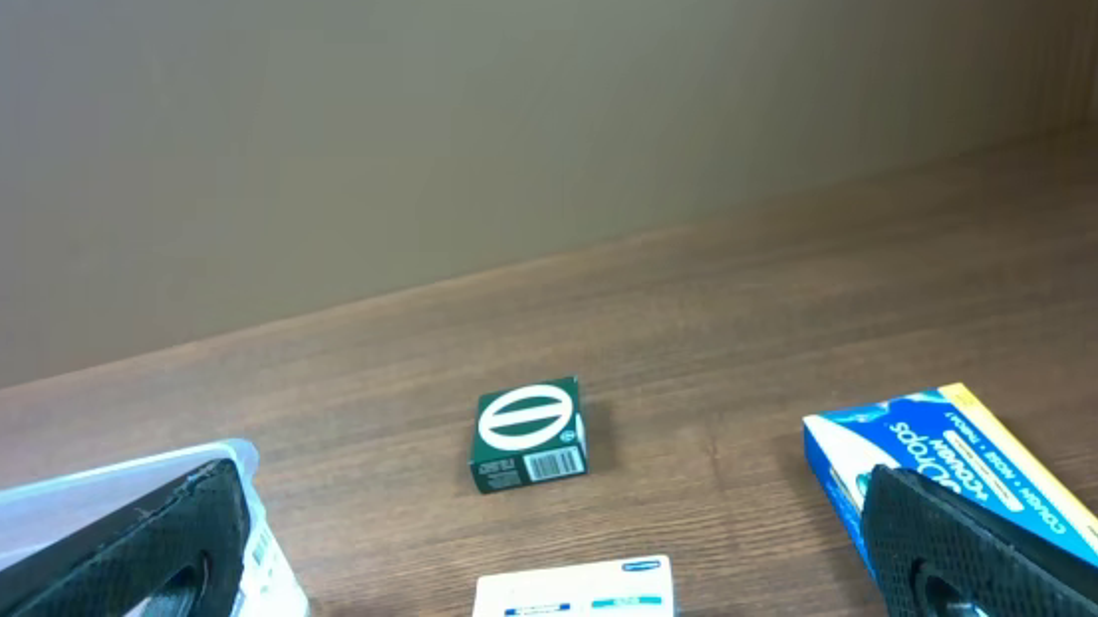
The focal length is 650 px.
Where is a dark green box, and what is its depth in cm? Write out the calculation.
Pixel: (527, 431)
Opposite edges: (474, 445), (583, 424)
Size in the image = √((583 − 474)² + (445 − 424)²) = 111 px
Real size ≈ 6.5 cm
Depth = focal length × real size / size in the image = 650 × 6.5 / 111 = 38.1 cm
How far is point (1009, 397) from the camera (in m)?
0.339
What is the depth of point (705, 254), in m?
0.571
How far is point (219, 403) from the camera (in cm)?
53.6
